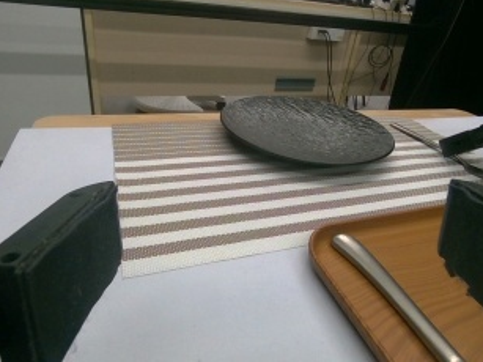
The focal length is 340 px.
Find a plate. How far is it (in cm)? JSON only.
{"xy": [306, 129], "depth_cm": 43.5}
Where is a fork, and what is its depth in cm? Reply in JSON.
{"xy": [477, 170], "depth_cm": 40.4}
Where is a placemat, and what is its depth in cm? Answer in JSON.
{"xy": [221, 202], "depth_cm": 28.8}
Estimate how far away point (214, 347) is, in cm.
17.4
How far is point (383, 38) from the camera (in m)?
1.664
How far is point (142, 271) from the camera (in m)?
0.213
